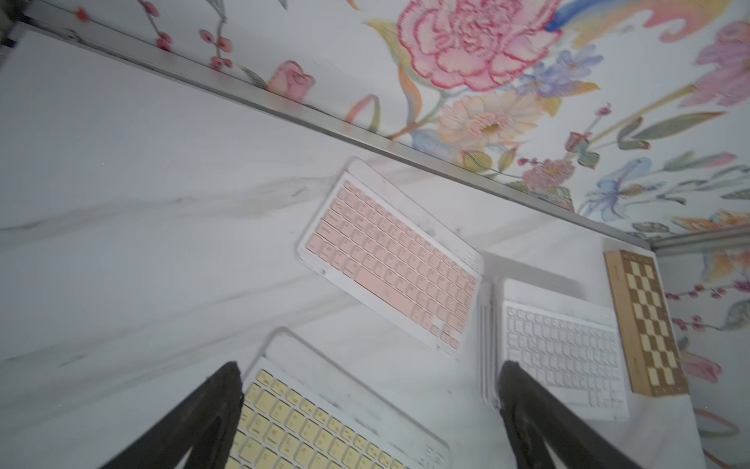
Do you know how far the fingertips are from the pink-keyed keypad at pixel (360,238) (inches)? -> About 9.1in from the pink-keyed keypad at pixel (360,238).
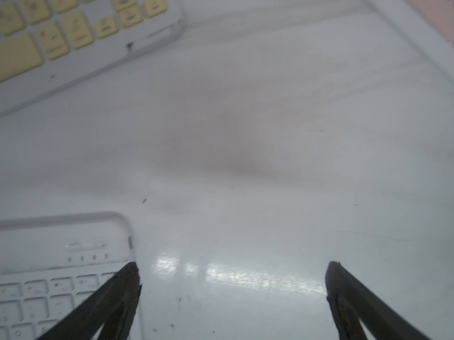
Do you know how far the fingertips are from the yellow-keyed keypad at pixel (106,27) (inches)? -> About 6.3in from the yellow-keyed keypad at pixel (106,27).
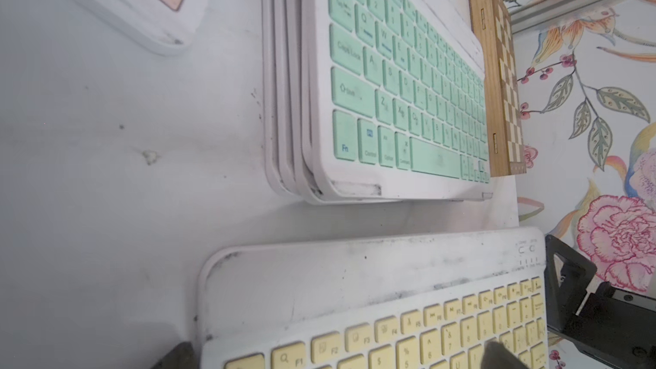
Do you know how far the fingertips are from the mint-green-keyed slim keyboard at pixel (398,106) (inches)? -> About 4.6in from the mint-green-keyed slim keyboard at pixel (398,106).
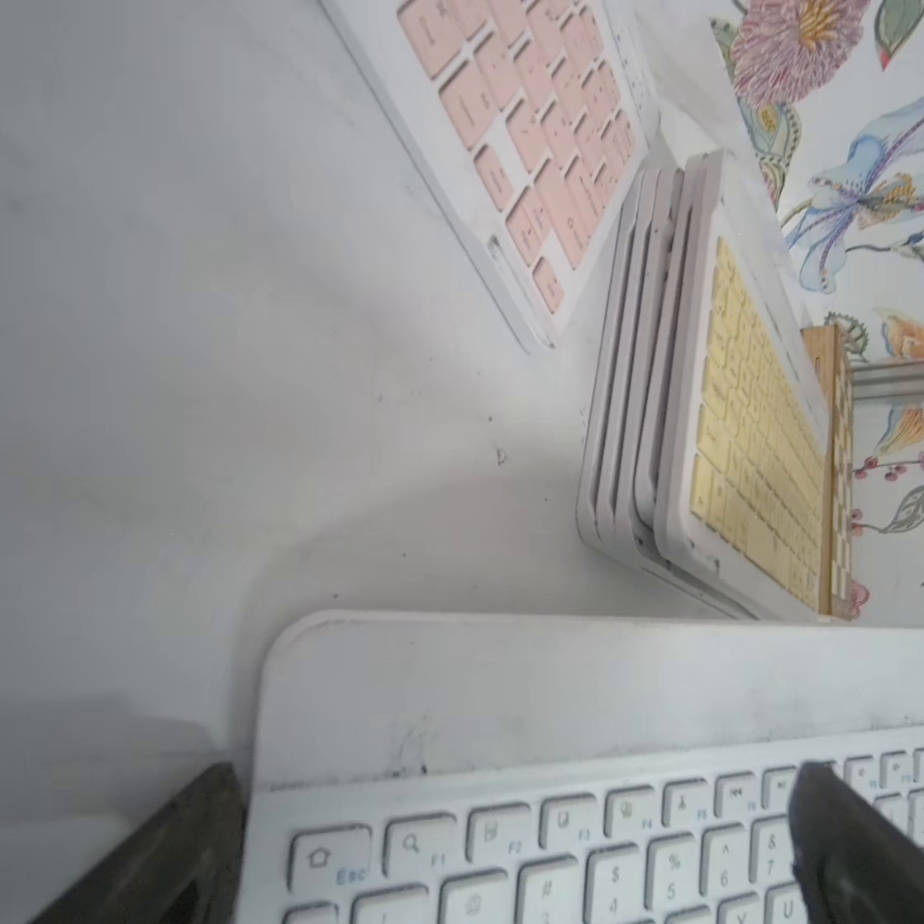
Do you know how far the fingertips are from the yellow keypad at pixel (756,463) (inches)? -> About 7.1in from the yellow keypad at pixel (756,463).
